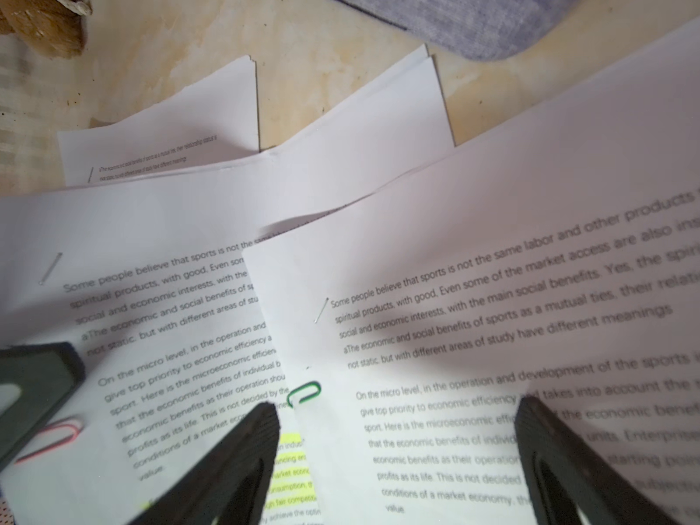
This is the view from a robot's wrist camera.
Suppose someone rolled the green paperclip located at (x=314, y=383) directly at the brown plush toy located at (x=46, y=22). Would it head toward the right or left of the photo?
left
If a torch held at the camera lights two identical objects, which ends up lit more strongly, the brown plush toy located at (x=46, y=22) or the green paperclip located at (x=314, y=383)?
the green paperclip
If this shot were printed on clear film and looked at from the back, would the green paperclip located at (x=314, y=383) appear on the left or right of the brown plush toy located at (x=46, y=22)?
left
